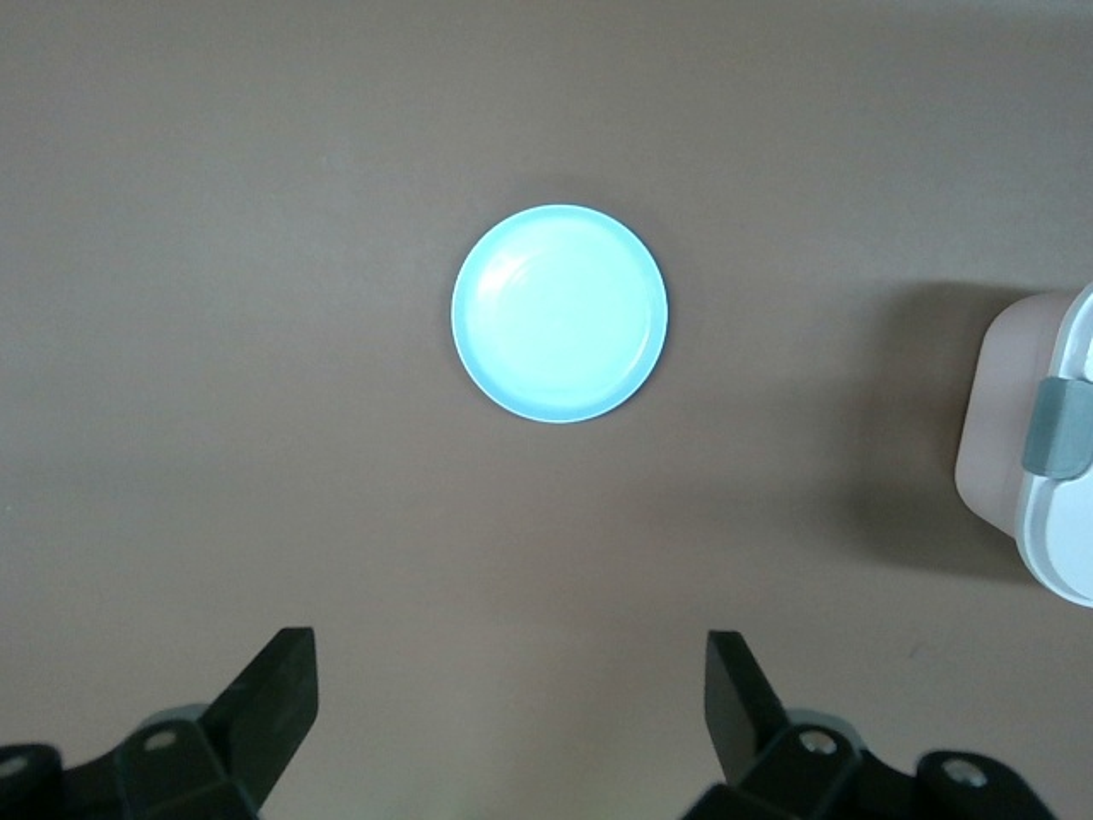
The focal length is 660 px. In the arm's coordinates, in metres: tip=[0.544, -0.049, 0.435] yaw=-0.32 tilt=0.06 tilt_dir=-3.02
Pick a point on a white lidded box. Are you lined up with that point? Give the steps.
White lidded box: pixel (1051, 455)
Where the gripper would land: (567, 430)
Error right in the picture ≈ 0.320 m
Error up in the picture ≈ 0.003 m
Picture right, in the arm's axes = (cos(yaw), sin(yaw)) = (cos(-0.32), sin(-0.32)) = (0.949, -0.315)
Picture up, in the arm's axes = (-sin(yaw), cos(yaw)) = (0.315, 0.949)
Move = error right × picture right + error up × picture up = 0.320 × (0.949, -0.315) + 0.003 × (0.315, 0.949) = (0.305, -0.098) m
Goal = tip + move = (0.544, -0.049) + (0.305, -0.098) = (0.849, -0.147) m
Length of the move = √(0.305² + (-0.098)²) = 0.320 m
Lined up (within 0.02 m)? 0.320 ≥ 0.02, so no
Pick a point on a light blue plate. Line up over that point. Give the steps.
Light blue plate: pixel (561, 313)
Where the gripper would land: (567, 430)
Error right in the picture ≈ -0.004 m
Error up in the picture ≈ 0.105 m
Picture right, in the arm's axes = (cos(yaw), sin(yaw)) = (cos(-0.32), sin(-0.32)) = (0.949, -0.315)
Picture up, in the arm's axes = (-sin(yaw), cos(yaw)) = (0.315, 0.949)
Move = error right × picture right + error up × picture up = -0.004 × (0.949, -0.315) + 0.105 × (0.315, 0.949) = (0.029, 0.101) m
Goal = tip + move = (0.544, -0.049) + (0.029, 0.101) = (0.573, 0.052) m
Length of the move = √(0.029² + 0.101²) = 0.105 m
Lined up before moving (within 0.02 m)? 0.105 ≥ 0.02, so no
